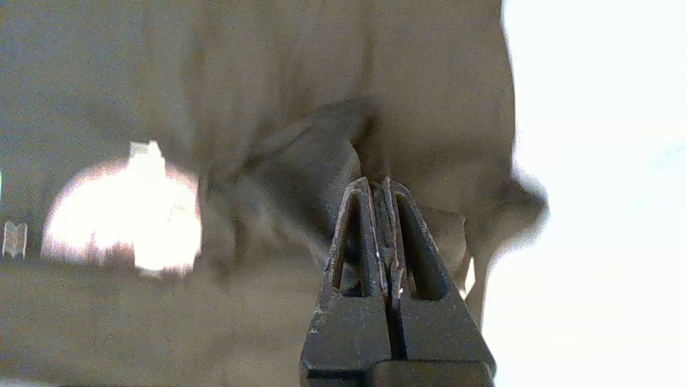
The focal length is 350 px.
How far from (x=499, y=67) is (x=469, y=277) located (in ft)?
0.47

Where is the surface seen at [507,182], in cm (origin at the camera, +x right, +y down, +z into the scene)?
(11.1, -0.8, 23.5)

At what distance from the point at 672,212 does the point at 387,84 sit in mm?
224

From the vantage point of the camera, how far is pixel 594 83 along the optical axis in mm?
227

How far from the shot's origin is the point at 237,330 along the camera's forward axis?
238mm

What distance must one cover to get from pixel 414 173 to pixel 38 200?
0.812 feet

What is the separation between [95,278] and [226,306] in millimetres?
94

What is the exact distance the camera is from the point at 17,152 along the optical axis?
218mm

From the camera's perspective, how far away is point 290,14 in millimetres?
213

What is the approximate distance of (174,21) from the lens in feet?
0.69

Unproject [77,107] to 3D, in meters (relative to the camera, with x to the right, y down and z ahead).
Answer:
(-0.168, -0.054, 0.214)

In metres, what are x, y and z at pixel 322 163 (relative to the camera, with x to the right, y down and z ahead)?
(-0.013, -0.018, 0.200)

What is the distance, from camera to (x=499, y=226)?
0.22 meters

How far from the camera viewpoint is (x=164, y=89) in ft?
0.71

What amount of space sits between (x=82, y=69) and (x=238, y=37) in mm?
98

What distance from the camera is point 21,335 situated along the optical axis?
0.792 feet

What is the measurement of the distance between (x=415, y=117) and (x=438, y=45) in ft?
0.16

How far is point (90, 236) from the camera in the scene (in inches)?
9.11
